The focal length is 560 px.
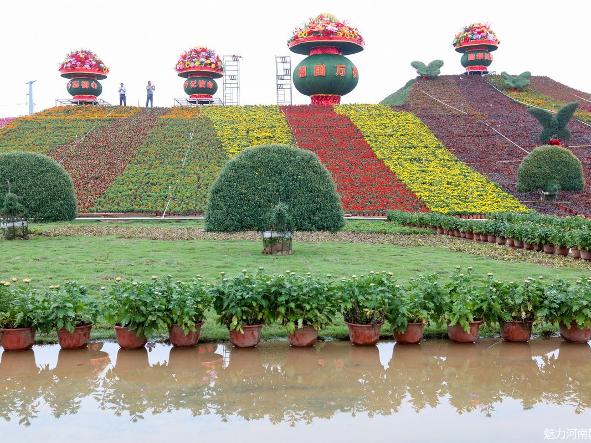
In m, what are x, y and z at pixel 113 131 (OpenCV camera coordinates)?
(-9.74, -4.82, 30.02)

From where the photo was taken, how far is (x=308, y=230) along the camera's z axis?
12.0 m

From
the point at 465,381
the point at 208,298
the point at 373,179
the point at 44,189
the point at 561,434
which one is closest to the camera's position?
the point at 561,434

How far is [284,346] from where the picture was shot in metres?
5.72

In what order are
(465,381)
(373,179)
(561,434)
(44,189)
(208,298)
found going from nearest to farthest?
1. (561,434)
2. (465,381)
3. (208,298)
4. (44,189)
5. (373,179)

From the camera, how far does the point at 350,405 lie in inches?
166

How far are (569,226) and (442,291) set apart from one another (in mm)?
9080

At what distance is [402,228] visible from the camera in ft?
55.2

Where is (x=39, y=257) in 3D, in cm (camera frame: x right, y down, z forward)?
(-482, 68, 1050)

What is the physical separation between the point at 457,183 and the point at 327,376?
19310mm

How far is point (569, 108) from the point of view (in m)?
26.1

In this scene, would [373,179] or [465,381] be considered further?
[373,179]

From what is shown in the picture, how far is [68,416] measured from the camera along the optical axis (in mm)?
3937

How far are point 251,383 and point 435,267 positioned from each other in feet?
20.2

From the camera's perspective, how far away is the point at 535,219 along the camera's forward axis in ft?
52.9

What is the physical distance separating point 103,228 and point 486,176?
51.7ft

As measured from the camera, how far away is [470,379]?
4.81 meters

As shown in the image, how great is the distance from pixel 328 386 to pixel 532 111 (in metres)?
24.6

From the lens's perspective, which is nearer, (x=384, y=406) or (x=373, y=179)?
(x=384, y=406)

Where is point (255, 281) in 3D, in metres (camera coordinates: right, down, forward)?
(-0.41, 0.61, 5.74)

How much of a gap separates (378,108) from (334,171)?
11831 millimetres

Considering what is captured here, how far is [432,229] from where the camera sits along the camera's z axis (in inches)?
677

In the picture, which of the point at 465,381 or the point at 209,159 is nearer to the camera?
the point at 465,381
